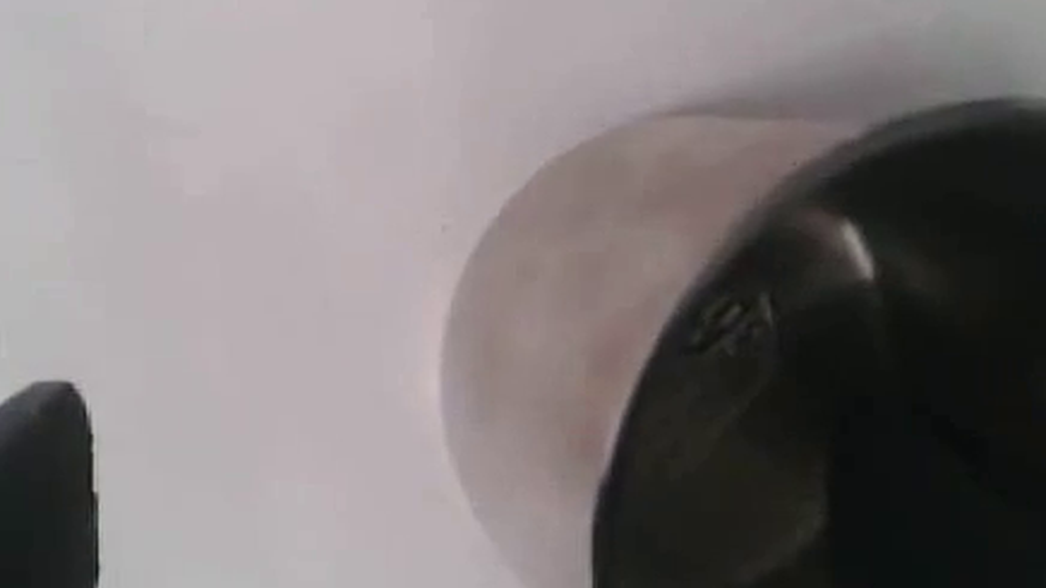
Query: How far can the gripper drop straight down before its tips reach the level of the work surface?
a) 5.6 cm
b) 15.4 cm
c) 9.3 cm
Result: a) 5.6 cm
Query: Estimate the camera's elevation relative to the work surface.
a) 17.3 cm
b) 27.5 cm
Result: a) 17.3 cm
